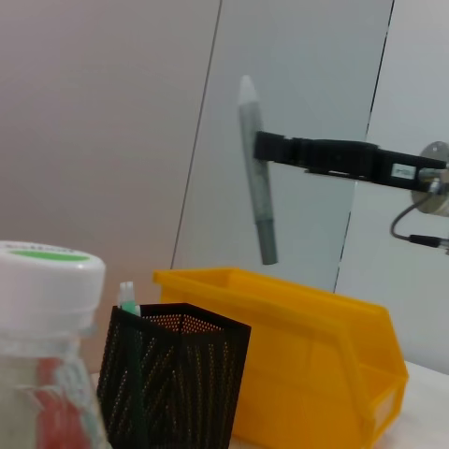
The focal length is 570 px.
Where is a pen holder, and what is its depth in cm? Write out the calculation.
Position in the image: (173, 362)
Edge pixels: (102, 367), (238, 392)
Size in pixels = √((238 - 102)² + (392 - 367)²) = 138 px
Physical size ≈ 9.6 cm
Depth = focal length × physical size / size in pixels = 570 × 9.6 / 138 = 39.7 cm
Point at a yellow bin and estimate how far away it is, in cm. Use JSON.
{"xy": [325, 374], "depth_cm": 45.0}
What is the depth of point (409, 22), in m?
0.95
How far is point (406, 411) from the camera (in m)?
0.65
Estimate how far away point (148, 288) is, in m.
0.61
